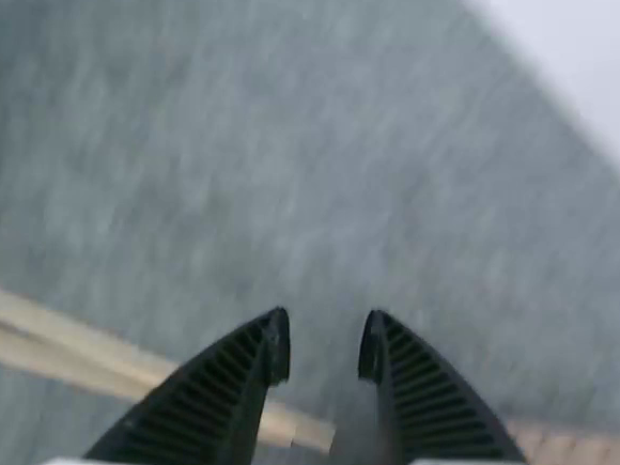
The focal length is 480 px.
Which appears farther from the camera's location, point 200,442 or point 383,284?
point 383,284

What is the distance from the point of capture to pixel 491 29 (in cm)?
40.7

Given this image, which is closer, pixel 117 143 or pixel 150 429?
pixel 150 429

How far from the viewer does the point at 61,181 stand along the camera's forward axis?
260mm

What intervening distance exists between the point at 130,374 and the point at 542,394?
0.877 ft

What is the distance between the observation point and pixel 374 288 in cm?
30.5

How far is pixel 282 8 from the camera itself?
1.114ft

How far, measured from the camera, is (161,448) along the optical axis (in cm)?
8.1

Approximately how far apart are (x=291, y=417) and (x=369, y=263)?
10.4cm

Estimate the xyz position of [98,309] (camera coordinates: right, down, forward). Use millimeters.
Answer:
(-107, 39, 249)

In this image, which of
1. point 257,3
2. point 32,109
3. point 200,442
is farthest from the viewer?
point 257,3

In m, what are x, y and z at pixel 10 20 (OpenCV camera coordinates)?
(-0.165, -0.117, 0.274)

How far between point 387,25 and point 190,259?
23.4 cm

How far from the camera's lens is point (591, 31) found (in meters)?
0.375

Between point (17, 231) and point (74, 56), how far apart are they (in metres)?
0.105

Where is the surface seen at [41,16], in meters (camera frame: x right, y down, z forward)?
(-0.152, -0.122, 0.281)

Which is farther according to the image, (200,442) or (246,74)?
(246,74)

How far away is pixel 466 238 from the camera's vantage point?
13.37 inches

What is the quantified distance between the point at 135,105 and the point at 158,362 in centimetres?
14.6

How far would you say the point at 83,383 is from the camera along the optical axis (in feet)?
0.782

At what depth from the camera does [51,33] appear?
280 millimetres

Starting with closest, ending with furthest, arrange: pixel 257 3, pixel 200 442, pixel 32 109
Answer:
pixel 200 442 < pixel 32 109 < pixel 257 3

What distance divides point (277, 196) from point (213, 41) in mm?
109
